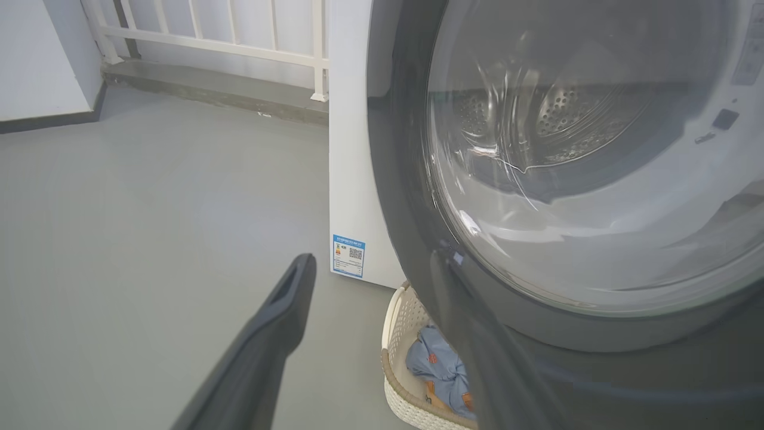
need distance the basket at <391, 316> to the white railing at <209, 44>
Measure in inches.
About 52.1 in
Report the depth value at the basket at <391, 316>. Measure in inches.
About 17.0 in
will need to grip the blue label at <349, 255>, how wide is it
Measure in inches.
About 2.7 in
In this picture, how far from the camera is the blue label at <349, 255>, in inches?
About 23.7 in
